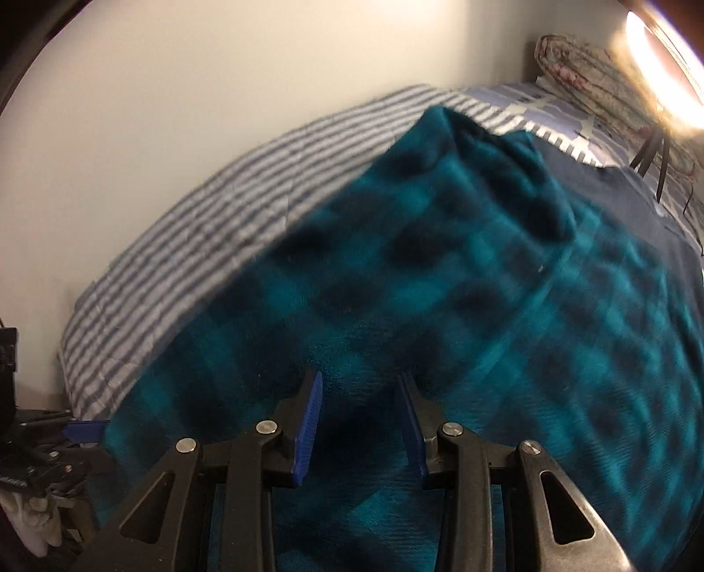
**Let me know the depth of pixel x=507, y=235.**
17 centimeters

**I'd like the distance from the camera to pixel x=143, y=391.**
14 centimeters

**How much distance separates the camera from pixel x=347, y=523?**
10 centimeters

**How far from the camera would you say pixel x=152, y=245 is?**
23 centimeters

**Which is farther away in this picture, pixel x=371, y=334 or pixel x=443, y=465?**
pixel x=371, y=334

